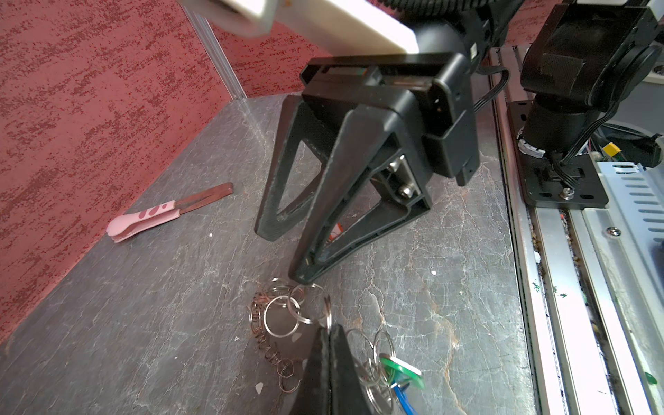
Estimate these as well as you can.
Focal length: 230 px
point [402, 390] observed depth (inches) ... 8.1
the blue tag located at [404, 398] to the green tag located at [402, 370] straight line (inches) ... 0.8
3D dist point [427, 209] to point [481, 399] (inches) ... 6.8
distance from camera to the green tag located at [402, 370] (inches) ... 8.2
the blue tag located at [404, 398] camera distance (inches) ... 7.9
